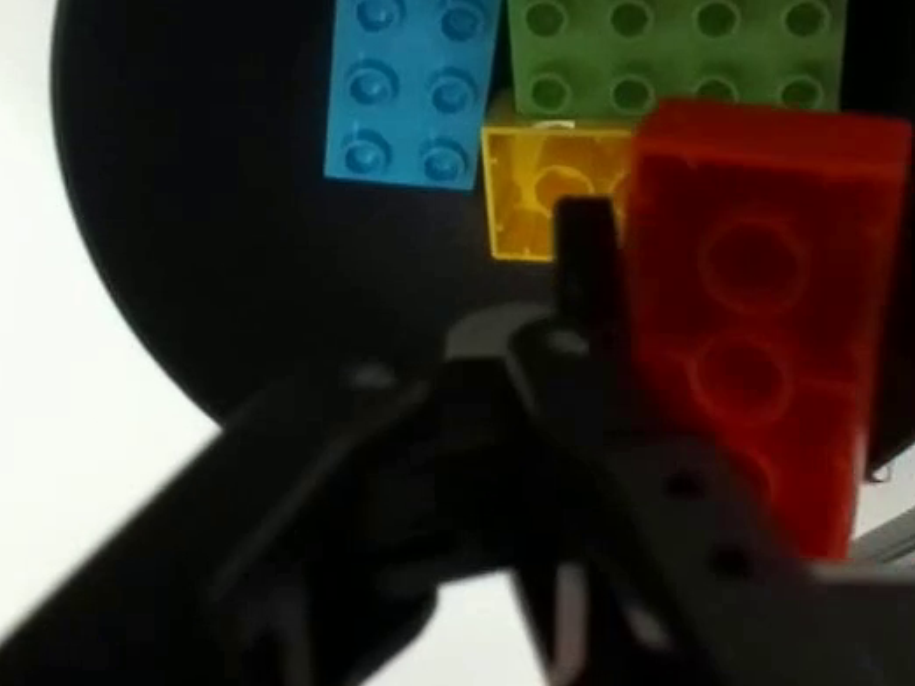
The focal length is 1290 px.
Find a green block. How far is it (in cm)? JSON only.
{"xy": [654, 16], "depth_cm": 23.5}
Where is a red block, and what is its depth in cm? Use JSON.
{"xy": [765, 186], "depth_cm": 16.3}
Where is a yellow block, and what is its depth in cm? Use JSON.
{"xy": [554, 160], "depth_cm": 24.8}
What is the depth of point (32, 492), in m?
0.36
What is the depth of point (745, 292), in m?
0.17
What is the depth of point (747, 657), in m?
0.08
